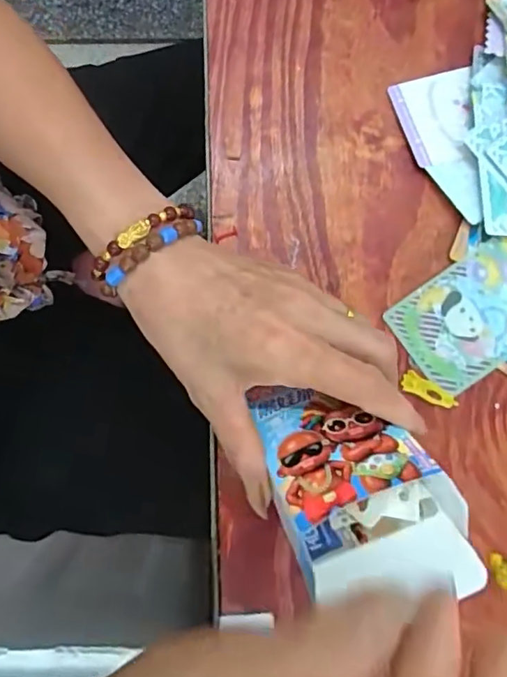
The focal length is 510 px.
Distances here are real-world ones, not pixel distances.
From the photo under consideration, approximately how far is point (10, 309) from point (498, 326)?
30.8 cm

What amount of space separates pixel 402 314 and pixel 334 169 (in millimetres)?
103

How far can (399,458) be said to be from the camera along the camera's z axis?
0.807ft

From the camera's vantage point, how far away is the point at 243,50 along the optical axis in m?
0.328

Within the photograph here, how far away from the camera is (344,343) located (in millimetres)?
250

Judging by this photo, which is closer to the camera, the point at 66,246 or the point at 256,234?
the point at 256,234

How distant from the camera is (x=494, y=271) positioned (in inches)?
13.04

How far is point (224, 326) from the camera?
0.783ft

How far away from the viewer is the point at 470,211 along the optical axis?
324mm

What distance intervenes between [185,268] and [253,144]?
133mm

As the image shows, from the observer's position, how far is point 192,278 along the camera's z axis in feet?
0.799

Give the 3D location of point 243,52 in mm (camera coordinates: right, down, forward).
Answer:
(-6, -205, 328)

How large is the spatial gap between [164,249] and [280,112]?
150 mm

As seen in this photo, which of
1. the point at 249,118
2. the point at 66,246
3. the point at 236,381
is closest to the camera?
the point at 236,381

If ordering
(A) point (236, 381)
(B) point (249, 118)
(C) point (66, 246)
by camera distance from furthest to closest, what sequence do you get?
1. (C) point (66, 246)
2. (B) point (249, 118)
3. (A) point (236, 381)

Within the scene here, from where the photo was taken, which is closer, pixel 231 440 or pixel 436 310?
pixel 231 440

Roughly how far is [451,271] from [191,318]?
0.182m

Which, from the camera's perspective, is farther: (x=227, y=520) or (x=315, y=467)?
(x=227, y=520)

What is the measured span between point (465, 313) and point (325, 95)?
0.169 m

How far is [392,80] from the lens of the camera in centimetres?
33.2

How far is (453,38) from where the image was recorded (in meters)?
0.332

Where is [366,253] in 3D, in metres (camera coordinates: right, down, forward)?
(0.073, -0.059, 0.338)

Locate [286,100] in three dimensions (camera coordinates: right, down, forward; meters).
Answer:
(0.024, -0.166, 0.327)
